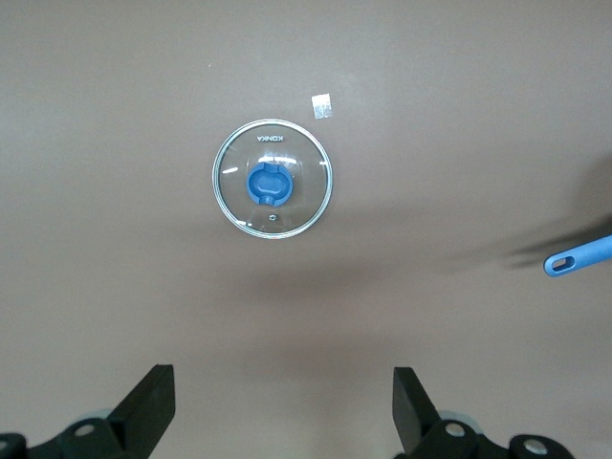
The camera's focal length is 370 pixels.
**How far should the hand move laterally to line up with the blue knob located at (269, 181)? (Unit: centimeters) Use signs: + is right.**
-4.3

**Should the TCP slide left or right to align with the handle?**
right

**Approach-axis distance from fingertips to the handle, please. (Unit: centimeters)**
30.3

